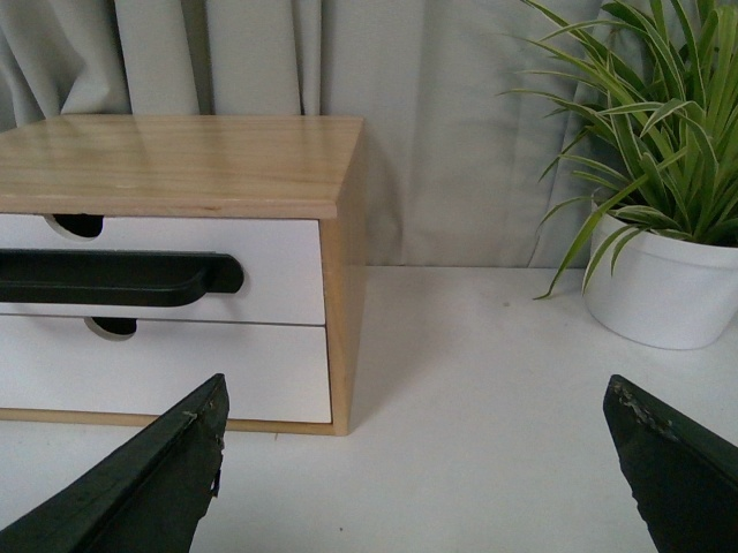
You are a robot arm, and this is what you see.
- Say the depth of the surface at x=656, y=527. (in inches)
- 3.3 in
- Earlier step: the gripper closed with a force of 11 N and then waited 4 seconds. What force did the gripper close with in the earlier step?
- 11 N
- The surface at x=424, y=421 to the drawer located at x=278, y=259, how far (inches)?
- 8.0 in
- please estimate depth for the surface at x=171, y=495
(in inches)
- 3.0 in
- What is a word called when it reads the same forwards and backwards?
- It is called a palindrome.
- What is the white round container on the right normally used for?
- Holding a growing plant
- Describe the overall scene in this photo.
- A small wooden cabinet with white fronts stands on a white surface, with a long black piece across its front. To the right is a leafy green plant in a white pot, and a pale curtain hangs behind everything. Two dark gripper fingers reach in from the bottom corners.
- Can you see whether the surface at x=179, y=445 or the drawer located at x=278, y=259 is farther from the camera?
- the drawer located at x=278, y=259
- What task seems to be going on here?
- The gripper seems to be facing the small cabinet, perhaps to open or close one of its drawers, though it isn't touching anything yet.
